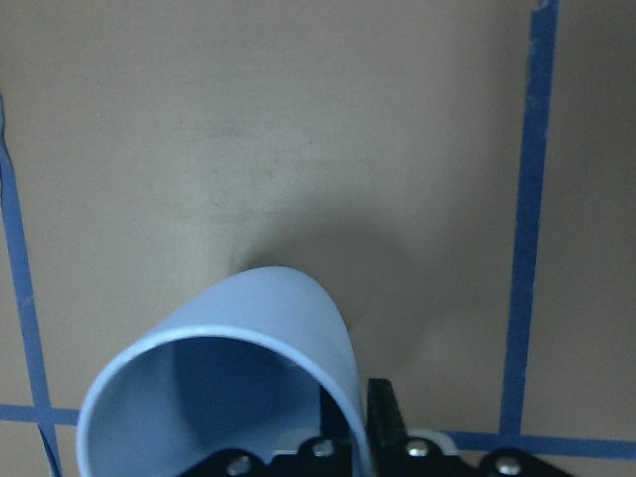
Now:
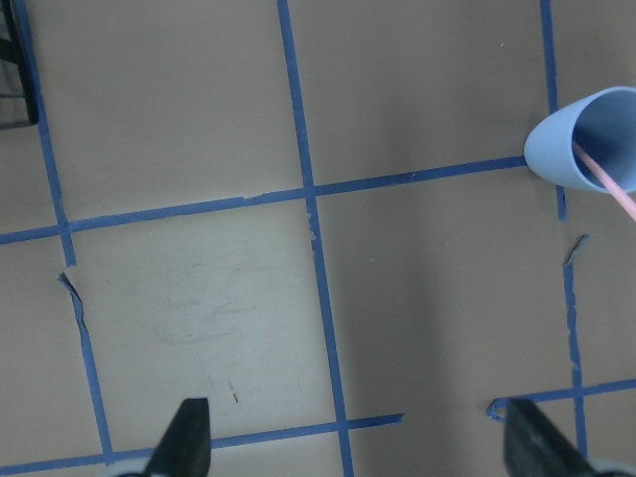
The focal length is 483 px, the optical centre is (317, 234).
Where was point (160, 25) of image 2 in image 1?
out of view
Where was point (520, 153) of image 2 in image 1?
out of view
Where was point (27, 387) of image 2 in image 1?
out of view
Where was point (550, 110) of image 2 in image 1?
out of view
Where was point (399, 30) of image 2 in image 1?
out of view
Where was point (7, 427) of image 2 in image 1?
out of view
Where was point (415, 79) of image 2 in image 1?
out of view
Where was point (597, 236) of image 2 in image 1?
out of view
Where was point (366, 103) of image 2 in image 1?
out of view
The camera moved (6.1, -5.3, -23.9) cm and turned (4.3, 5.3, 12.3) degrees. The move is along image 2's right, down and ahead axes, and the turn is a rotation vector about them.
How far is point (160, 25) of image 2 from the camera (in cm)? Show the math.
Match in image 1: out of view, so can't triangulate
Estimated depth ~ 44.8 cm
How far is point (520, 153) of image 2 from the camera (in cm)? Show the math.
Match in image 1: out of view, so can't triangulate
Estimated depth ~ 46.2 cm
